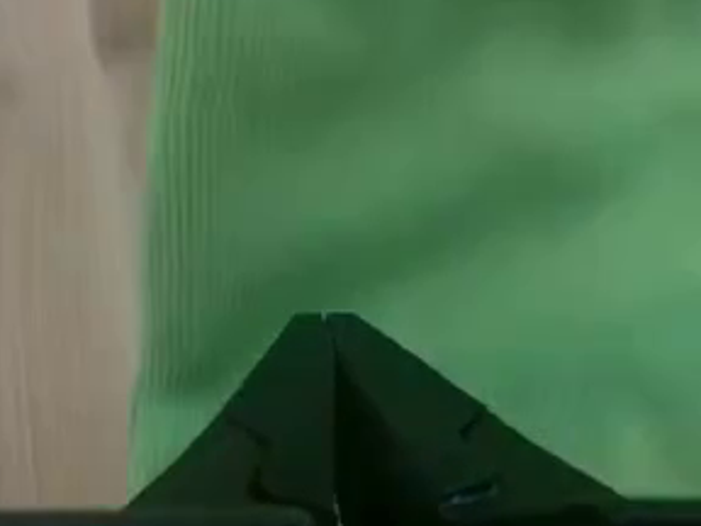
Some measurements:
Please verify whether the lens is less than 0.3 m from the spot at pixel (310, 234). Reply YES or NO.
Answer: YES
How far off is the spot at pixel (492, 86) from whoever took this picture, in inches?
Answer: ~6.8 in
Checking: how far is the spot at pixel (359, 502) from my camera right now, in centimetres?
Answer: ~8.6 cm
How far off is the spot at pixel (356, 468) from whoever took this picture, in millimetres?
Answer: ~86 mm
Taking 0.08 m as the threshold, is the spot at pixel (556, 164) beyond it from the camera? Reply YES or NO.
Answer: YES
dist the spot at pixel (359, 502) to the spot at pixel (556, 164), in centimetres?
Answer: ~10.4 cm
